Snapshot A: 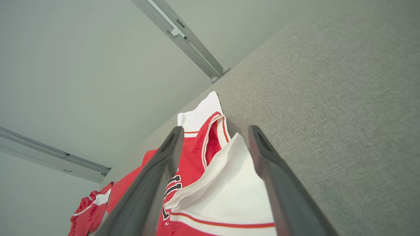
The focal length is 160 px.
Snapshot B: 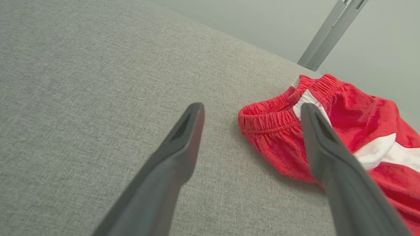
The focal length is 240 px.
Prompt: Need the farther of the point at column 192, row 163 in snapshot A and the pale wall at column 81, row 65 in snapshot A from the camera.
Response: the pale wall at column 81, row 65 in snapshot A

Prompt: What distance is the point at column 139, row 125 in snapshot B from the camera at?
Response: Its depth is about 0.217 metres.

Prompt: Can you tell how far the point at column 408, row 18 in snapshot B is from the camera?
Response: Around 0.591 metres.

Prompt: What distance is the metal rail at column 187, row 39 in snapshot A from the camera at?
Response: It's 0.620 metres away.

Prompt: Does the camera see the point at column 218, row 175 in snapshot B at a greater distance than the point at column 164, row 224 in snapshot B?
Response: Yes.

